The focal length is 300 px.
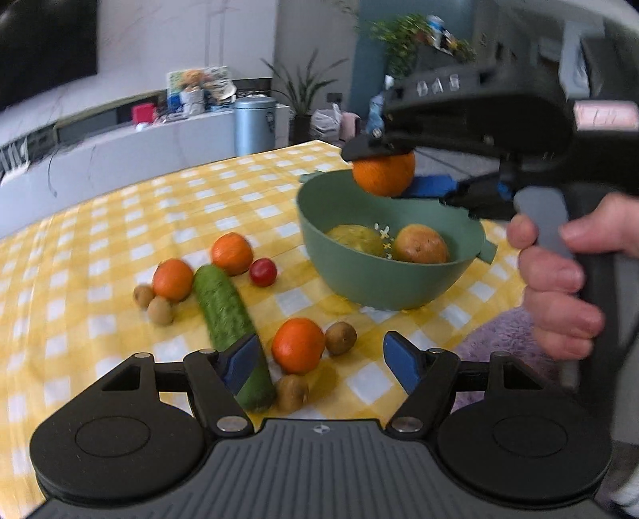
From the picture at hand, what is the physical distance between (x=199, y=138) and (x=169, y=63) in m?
0.556

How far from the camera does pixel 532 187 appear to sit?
0.107 metres

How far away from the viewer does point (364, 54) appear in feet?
6.694

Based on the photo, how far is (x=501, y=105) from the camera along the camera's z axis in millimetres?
80

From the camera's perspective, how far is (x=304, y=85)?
1.819 metres

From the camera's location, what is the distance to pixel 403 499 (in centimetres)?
4.0

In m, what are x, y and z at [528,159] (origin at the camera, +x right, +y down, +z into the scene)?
(0.090, -0.047, 0.100)

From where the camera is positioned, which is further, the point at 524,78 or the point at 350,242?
the point at 350,242

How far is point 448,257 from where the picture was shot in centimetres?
29.6

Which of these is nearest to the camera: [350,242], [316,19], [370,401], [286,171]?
[370,401]

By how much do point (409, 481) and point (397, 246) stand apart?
0.274 meters

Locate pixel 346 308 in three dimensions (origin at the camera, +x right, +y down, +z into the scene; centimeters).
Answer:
(2.3, 3.8, 27.9)

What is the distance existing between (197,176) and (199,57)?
5.007 feet

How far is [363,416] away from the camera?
0.196m

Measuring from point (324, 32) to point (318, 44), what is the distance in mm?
121

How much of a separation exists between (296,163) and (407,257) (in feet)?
1.217

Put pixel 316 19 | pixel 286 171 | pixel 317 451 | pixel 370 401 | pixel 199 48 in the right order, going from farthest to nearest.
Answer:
pixel 316 19 > pixel 199 48 > pixel 286 171 > pixel 370 401 > pixel 317 451

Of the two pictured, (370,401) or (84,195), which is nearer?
(370,401)

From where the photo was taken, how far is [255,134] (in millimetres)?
1474

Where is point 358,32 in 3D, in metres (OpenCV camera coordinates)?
(0.304, -1.941, 1.875)

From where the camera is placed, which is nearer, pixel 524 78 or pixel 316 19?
pixel 524 78

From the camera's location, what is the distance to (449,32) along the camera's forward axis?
2.321 m

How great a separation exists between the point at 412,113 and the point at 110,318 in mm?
296
